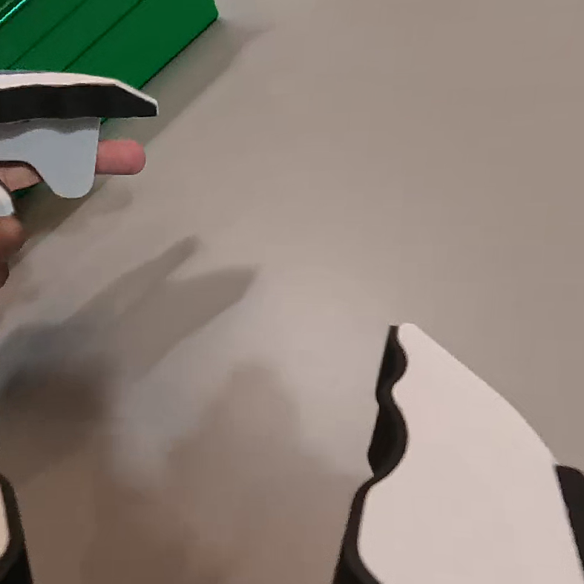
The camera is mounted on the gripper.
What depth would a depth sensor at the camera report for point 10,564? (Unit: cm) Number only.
6
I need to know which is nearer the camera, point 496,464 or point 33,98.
point 496,464
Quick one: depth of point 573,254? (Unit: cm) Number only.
22
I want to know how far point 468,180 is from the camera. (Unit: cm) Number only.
26
